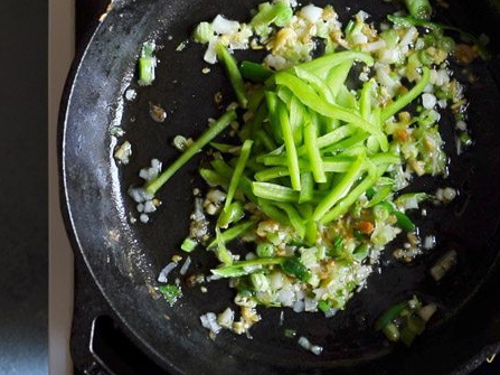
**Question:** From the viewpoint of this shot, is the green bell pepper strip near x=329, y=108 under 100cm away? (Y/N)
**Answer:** Y

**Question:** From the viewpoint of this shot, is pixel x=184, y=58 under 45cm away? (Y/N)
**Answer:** N

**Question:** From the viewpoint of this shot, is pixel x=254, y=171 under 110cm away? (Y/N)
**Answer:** Y

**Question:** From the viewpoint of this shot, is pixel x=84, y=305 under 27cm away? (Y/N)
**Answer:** N

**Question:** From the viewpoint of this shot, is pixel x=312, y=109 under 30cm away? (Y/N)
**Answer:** N

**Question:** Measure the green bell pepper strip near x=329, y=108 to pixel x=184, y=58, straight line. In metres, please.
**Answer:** Close to 0.089m.

